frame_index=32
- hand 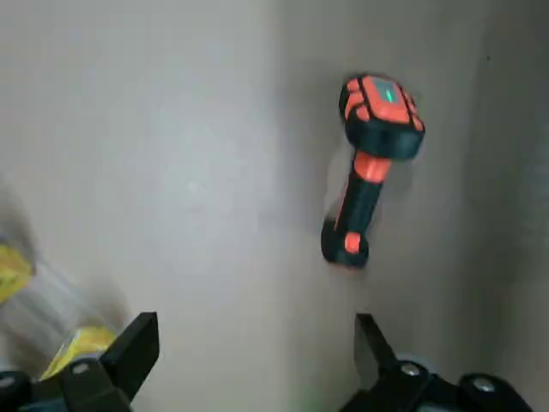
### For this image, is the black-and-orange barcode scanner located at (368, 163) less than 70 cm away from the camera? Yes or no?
yes

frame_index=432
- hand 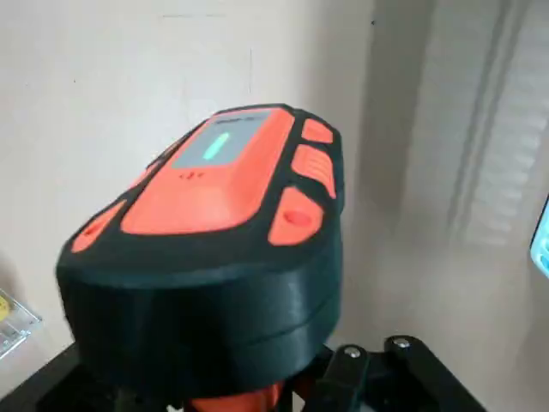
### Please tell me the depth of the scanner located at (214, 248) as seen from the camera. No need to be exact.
6 cm

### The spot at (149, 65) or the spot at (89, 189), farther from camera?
the spot at (89, 189)

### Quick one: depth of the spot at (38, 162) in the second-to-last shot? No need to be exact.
39 cm

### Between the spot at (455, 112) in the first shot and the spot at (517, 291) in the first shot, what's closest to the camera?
the spot at (455, 112) in the first shot

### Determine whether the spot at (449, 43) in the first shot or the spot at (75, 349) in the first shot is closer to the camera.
the spot at (449, 43) in the first shot

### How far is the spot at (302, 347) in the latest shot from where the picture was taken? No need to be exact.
7 cm

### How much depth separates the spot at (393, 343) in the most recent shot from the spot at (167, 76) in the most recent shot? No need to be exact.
23 cm

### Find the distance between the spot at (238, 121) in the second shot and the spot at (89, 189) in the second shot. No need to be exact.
34 cm

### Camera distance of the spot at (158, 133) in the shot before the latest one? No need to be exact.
38 cm

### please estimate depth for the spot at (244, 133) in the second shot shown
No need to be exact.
10 cm

